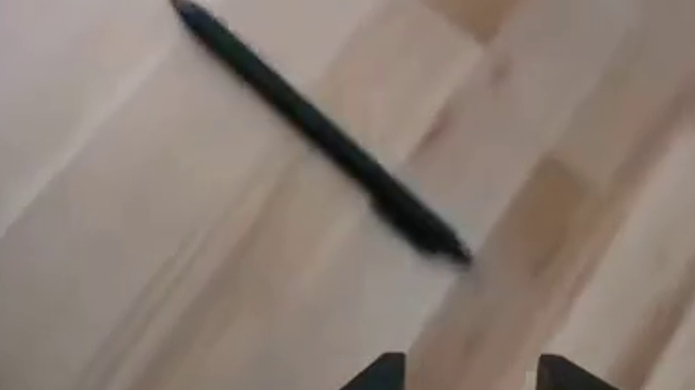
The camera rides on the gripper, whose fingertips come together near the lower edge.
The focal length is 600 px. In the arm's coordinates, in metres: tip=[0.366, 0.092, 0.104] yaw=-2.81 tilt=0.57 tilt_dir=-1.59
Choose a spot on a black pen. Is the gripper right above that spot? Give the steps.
Black pen: pixel (398, 207)
Going straight down, the gripper lands at: (389, 387)
Error right in the picture ≈ 0.002 m
Error up in the picture ≈ 0.067 m
Picture right, in the arm's axes = (cos(yaw), sin(yaw)) = (cos(-2.81), sin(-2.81)) = (-0.946, -0.326)
Picture up, in the arm's axes = (-sin(yaw), cos(yaw)) = (0.326, -0.946)
Move = error right × picture right + error up × picture up = 0.002 × (-0.946, -0.326) + 0.067 × (0.326, -0.946) = (0.020, -0.064) m
Goal = tip + move = (0.366, 0.092) + (0.020, -0.064) = (0.386, 0.028) m
Distance to move = √(0.020² + (-0.064)²) = 0.067 m
Lined up (within 0.02 m)? 0.067 ≥ 0.02, so no
